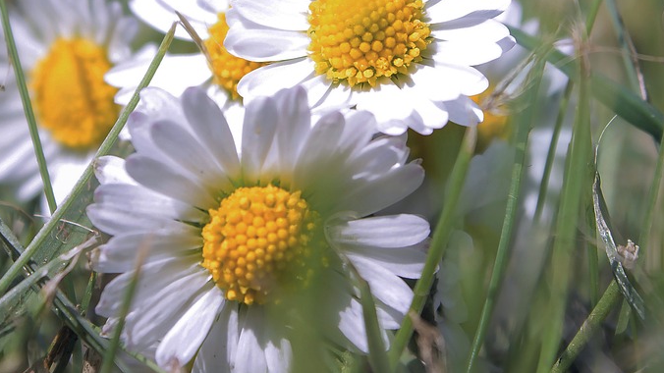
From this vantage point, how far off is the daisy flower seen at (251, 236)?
It's roughly 0.081 meters from the lens.
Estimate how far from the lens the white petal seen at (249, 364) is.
The depth is 0.082 meters.
